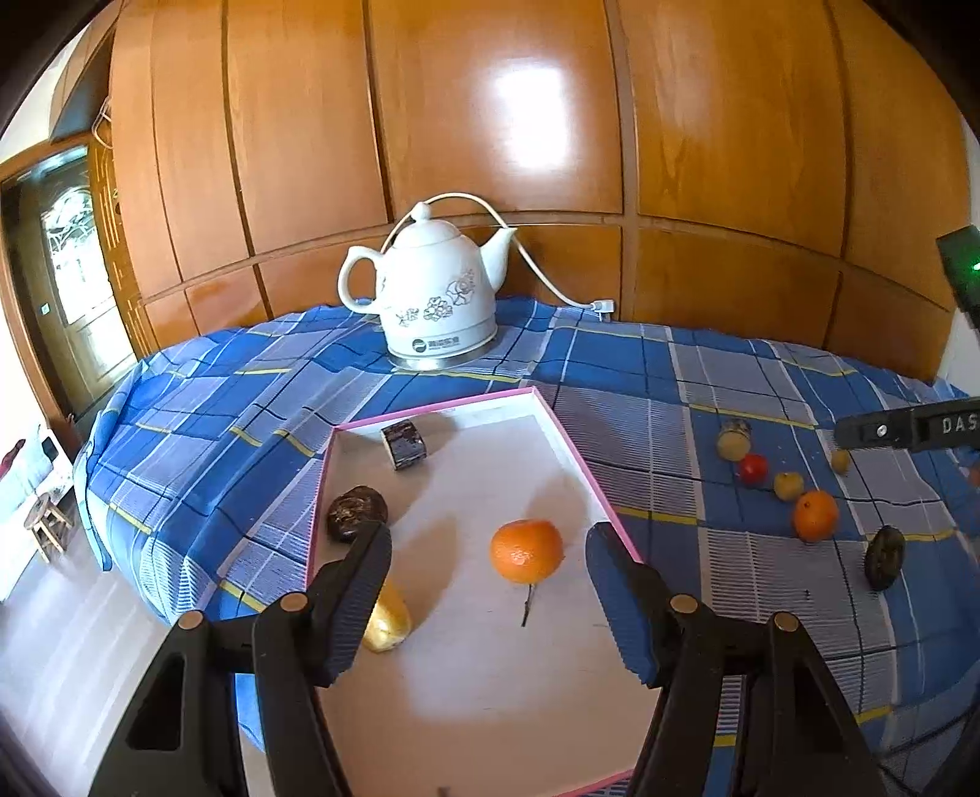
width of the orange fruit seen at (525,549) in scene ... 1.6 in
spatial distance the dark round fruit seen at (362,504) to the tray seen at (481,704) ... 5.9 in
